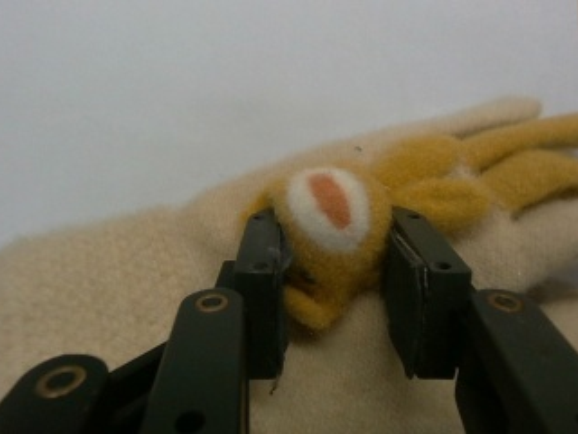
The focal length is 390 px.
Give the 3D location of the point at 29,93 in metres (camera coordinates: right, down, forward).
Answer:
(-0.112, -0.054, 0.172)

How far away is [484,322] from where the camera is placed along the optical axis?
0.065 metres

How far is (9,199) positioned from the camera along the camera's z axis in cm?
14.7

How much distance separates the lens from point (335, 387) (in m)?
0.100

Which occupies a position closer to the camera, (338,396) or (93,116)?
(338,396)

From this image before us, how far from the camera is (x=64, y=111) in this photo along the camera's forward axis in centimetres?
16.8

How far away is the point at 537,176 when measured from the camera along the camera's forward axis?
12.8cm

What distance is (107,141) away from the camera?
16.3 cm

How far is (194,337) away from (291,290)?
0.135ft

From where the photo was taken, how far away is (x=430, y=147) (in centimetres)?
13.6

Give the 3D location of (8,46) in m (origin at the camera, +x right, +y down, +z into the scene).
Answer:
(-0.130, -0.079, 0.184)

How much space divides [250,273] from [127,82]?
0.465 ft

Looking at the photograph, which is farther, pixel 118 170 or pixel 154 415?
pixel 118 170

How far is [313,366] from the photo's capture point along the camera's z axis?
0.337ft

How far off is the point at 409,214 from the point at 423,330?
3.6 centimetres

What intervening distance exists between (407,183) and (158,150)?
0.100 meters

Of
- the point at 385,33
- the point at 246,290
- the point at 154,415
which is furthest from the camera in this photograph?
the point at 385,33
